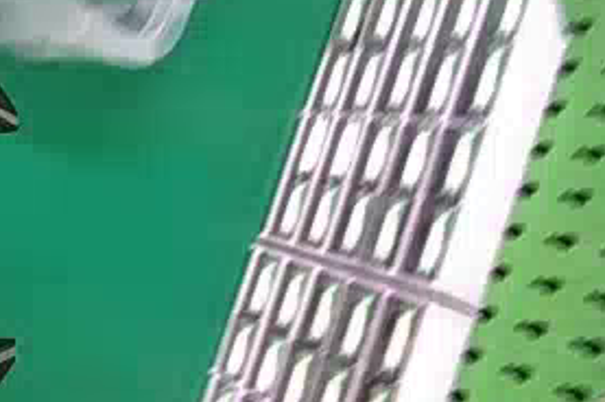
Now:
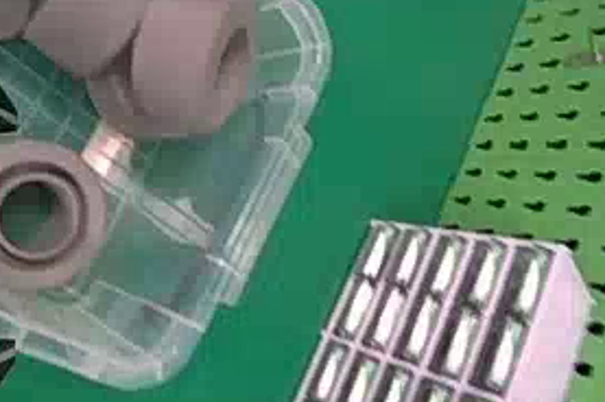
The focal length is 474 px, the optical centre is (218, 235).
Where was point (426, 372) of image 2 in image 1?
[410, 118]
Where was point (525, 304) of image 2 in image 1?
[507, 28]
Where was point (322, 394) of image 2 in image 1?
[307, 166]
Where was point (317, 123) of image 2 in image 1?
out of view
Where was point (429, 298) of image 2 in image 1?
[409, 47]
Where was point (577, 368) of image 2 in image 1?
[549, 110]
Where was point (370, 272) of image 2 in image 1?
[346, 39]
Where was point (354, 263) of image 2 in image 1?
[329, 37]
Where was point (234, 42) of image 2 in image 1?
out of view
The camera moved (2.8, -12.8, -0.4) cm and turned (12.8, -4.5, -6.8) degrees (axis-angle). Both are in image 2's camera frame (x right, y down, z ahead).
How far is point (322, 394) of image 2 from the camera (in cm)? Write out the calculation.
In image 1: (307, 166)
Lens distortion: small
Corrected for the turn = (307, 166) rotated by (-12.8, 4.5, 6.8) degrees = (347, 285)
Disparity in y = 285 - 394 = -109 px
Pixels from centre = 285 - 235 = 50 px
Depth = (focal length · move down - pixels from centre · move ahead) / disparity = (474 · (-12.8) - 50 · (-0.4)) / (-109) = (-6067.2 - (-20)) / (-109) = -6047.2 / (-109) = 55.5 cm
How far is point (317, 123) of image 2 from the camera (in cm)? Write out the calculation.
In image 1: out of view, so can't triangulate
Depth by eye ≈ 54.6 cm
